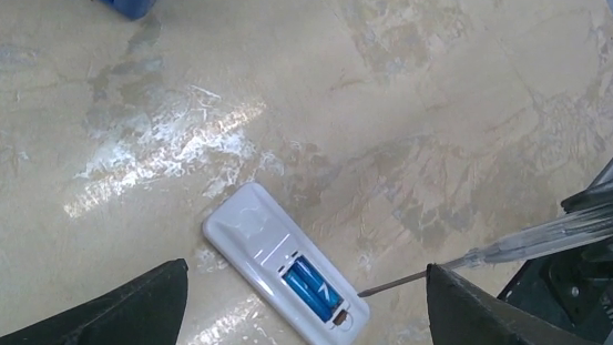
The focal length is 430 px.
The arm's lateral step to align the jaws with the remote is 3.1 cm to the left.
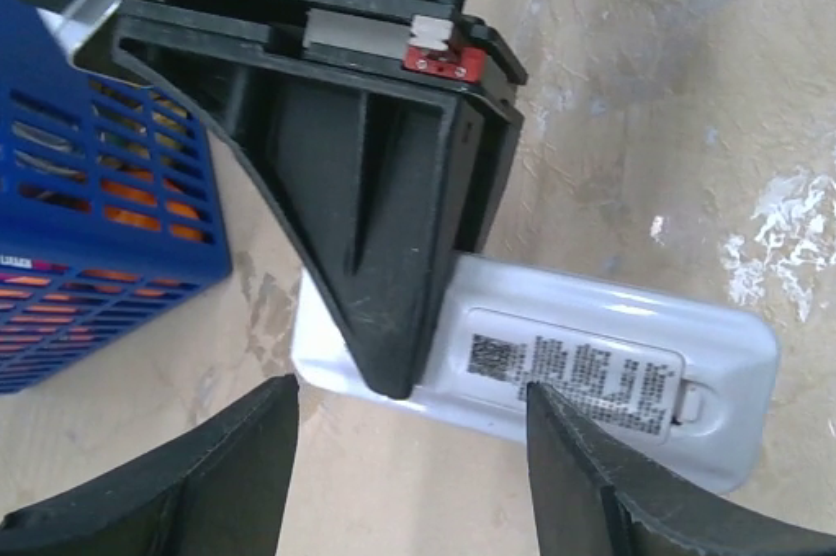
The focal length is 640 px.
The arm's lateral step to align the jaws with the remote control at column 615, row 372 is 4.9 cm to the right.
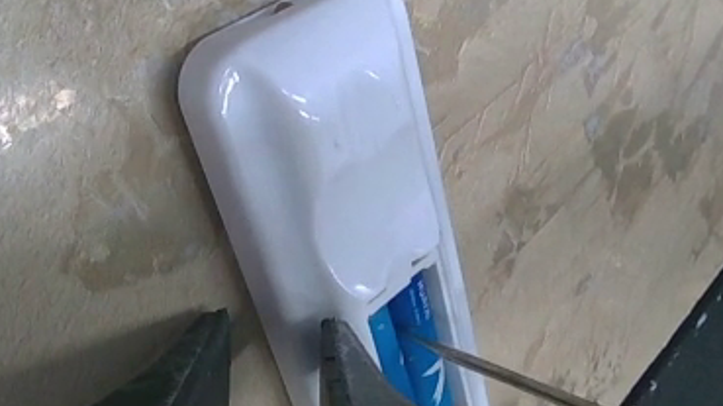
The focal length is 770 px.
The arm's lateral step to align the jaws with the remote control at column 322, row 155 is 1.0 cm to the right.
